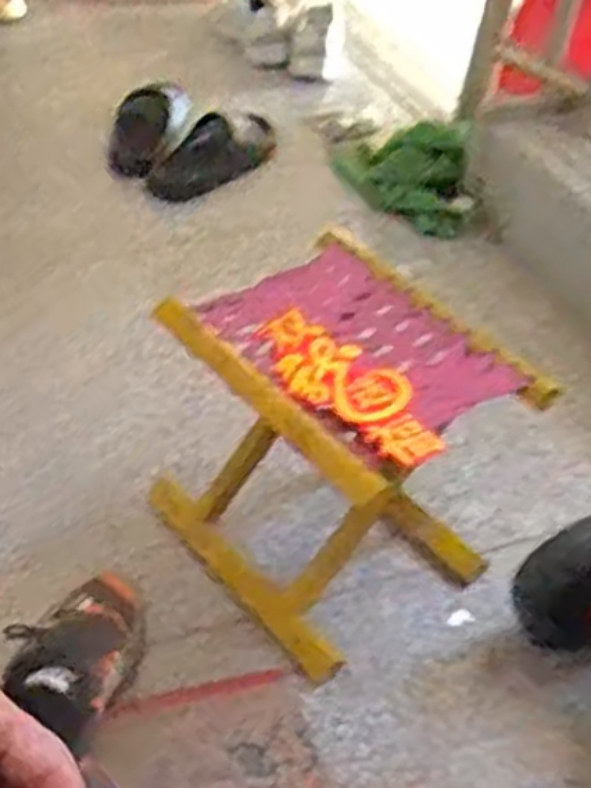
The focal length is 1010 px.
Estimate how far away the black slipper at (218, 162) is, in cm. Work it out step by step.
Opposite edges: (146, 187), (270, 122)
Actual span parallel to the image plane ≈ 21.1 cm
Span in pixels = √((270 - 146)² + (187 - 122)²) = 140 px
Distance = focal length · actual span / span in pixels = 1010 · 21.1 / 140 = 152.2 cm
